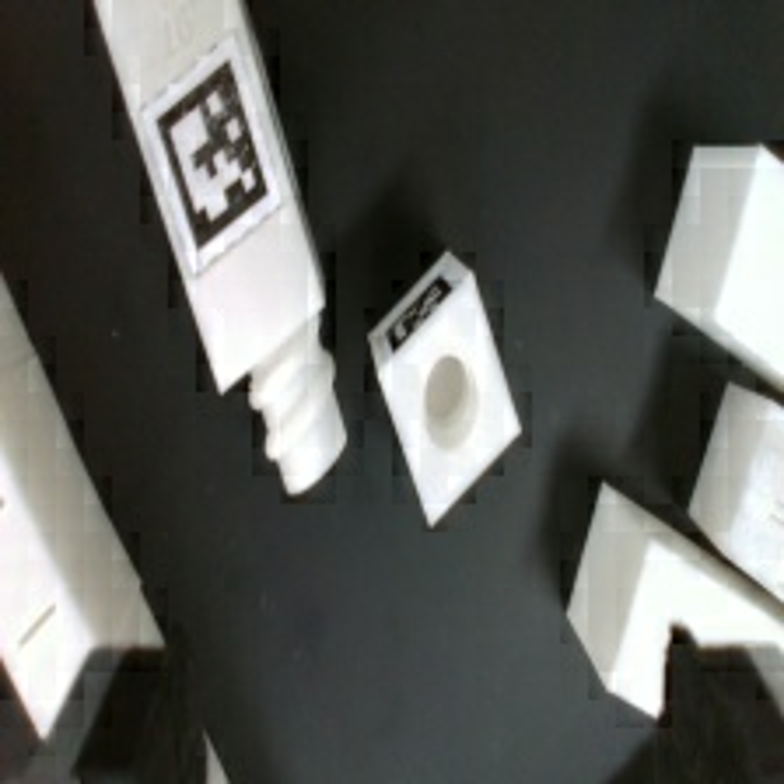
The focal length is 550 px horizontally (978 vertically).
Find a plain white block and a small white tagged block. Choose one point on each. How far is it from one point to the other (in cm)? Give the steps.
Plain white block: at (638, 579), depth ≈ 17.0 cm
Small white tagged block: at (439, 372), depth ≈ 15.8 cm
Gap across the image ≈ 7.1 cm
Depth gap = 17.0 - 15.8 = 1.2 cm
Total distance = √(gap across the image² + depth gap²) = √(7.1² + 1.2²) = 7.2 cm
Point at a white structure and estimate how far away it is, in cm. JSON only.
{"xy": [722, 271], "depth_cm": 16.6}
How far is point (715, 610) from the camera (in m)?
0.176
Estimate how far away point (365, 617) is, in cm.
19.2
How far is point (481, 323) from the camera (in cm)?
15.2
